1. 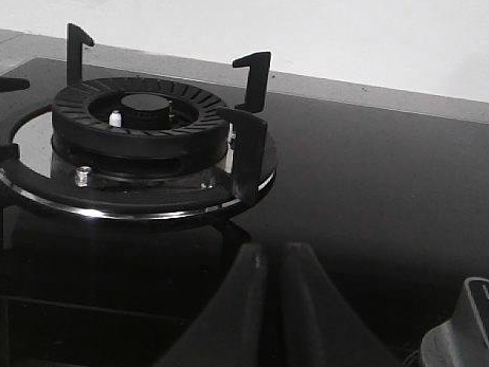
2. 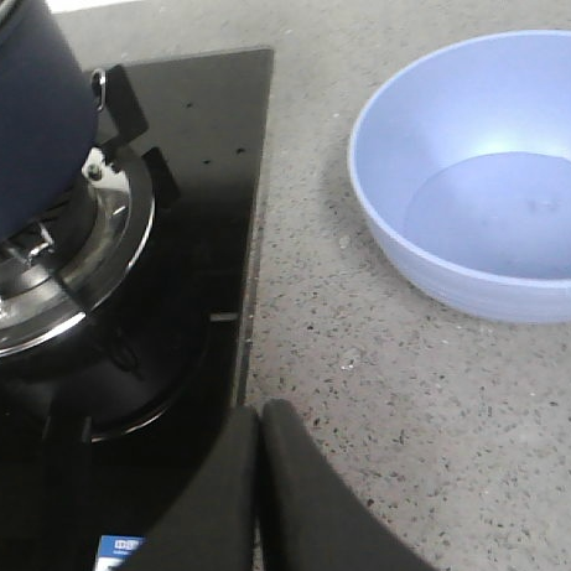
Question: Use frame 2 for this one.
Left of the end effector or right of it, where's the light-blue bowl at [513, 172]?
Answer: right

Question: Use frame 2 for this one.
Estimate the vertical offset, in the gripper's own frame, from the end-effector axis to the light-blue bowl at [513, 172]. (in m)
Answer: Shift 0.013 meters up to line up.

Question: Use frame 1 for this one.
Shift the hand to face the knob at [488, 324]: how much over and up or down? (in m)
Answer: 0.074 meters to the right and 0.053 meters down, then it's aligned.

